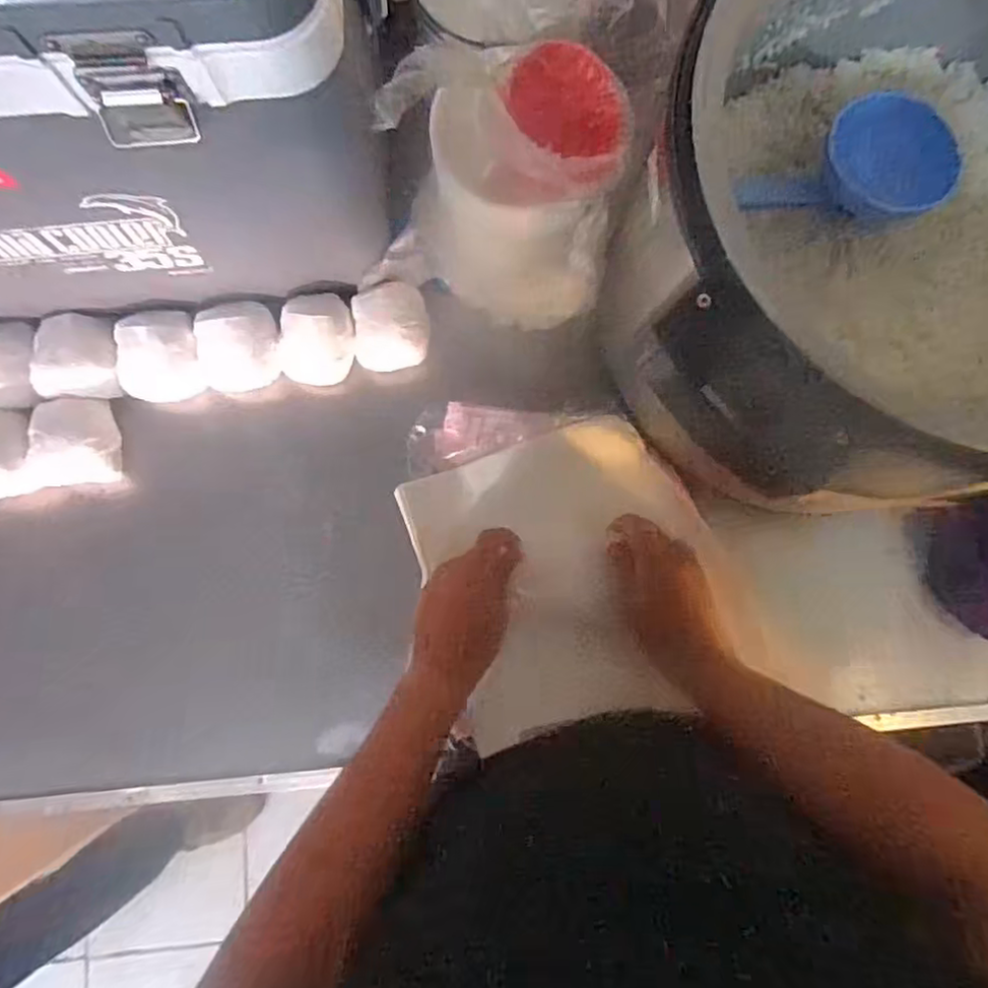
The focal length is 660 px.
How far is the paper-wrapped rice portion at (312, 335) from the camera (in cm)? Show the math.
Opposite edges: (316, 293), (316, 388)
Physical span ≈ 8.9 cm
Span in pixels = 388 - 293 = 95 px
Distance from the camera = focal length × physical span / span in pixels = 660 × 8.9 / 95 = 61.8 cm
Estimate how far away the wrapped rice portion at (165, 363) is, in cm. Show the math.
Opposite edges: (159, 310), (159, 404)
Physical span ≈ 8.7 cm
Span in pixels = 404 - 310 = 94 px
Distance from the camera = focal length × physical span / span in pixels = 660 × 8.7 / 94 = 61.1 cm
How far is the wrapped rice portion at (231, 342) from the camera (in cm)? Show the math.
Opposite edges: (236, 301), (236, 396)
Physical span ≈ 8.8 cm
Span in pixels = 396 - 301 = 95 px
Distance from the camera = focal length × physical span / span in pixels = 660 × 8.8 / 95 = 61.1 cm
